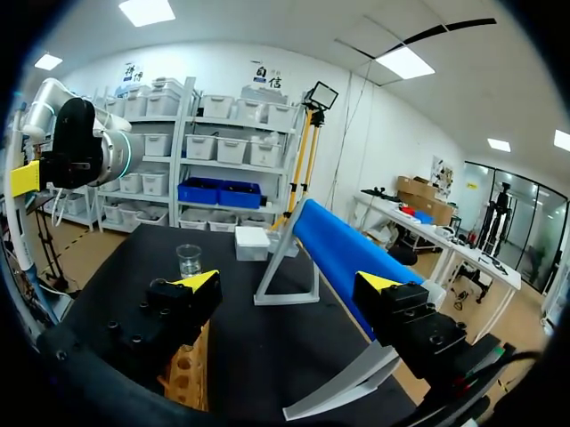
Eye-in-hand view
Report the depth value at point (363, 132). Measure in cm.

254.5 cm

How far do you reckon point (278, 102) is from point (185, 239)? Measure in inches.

82.2 in

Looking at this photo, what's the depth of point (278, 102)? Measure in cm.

210.3 cm

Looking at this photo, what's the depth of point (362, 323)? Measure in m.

0.142 m

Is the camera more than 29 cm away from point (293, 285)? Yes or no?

Yes

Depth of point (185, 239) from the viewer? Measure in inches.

24.3 in

